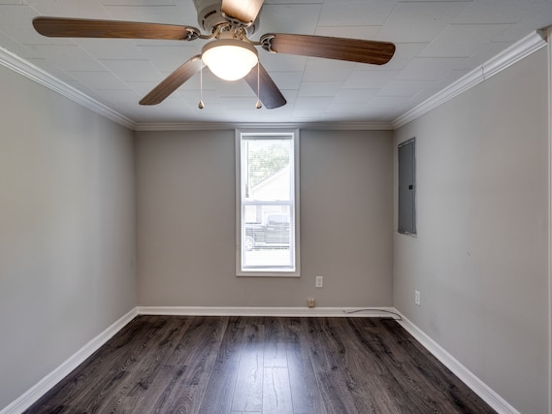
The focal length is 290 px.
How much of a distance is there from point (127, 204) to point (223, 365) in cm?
202

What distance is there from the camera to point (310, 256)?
11.6 feet

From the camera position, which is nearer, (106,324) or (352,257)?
(106,324)

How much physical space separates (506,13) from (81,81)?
2.68 meters

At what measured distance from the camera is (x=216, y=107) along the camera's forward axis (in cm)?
281

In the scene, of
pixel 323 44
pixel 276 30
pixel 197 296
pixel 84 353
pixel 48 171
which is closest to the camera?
pixel 323 44

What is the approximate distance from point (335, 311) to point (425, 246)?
1.31 meters

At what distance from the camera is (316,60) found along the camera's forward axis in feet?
6.26

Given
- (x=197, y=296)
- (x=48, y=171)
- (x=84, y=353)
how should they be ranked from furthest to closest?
1. (x=197, y=296)
2. (x=84, y=353)
3. (x=48, y=171)

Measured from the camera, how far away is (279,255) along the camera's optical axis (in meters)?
3.61

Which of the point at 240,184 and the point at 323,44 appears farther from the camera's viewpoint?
the point at 240,184

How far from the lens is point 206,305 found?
3496 millimetres

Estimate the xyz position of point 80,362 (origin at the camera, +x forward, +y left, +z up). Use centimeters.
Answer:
(242, 166, -131)

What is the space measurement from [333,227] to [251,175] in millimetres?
1172

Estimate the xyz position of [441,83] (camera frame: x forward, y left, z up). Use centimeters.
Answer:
(236, -129, 96)

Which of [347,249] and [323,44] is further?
[347,249]

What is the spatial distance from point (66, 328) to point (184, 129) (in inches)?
90.8

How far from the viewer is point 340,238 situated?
3.55 m

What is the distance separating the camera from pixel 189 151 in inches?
137

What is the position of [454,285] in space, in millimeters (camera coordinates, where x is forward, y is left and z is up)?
(2423, -1427, -631)

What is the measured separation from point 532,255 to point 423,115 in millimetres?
1631

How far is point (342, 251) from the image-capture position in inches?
140

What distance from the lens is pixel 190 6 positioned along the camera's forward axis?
4.47ft
